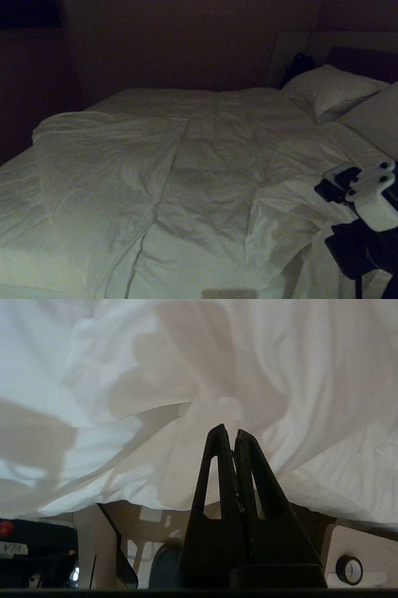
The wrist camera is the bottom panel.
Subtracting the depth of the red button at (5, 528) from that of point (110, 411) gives -25.9 centimeters.
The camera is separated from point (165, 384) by 31.9 centimeters.
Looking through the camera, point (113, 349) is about 29.8 centimeters away.
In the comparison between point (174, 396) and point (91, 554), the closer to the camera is point (174, 396).
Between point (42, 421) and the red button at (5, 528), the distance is 39.7 centimeters.
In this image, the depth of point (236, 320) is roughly 33.7 centimeters.
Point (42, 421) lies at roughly 31.1 centimeters from the camera.
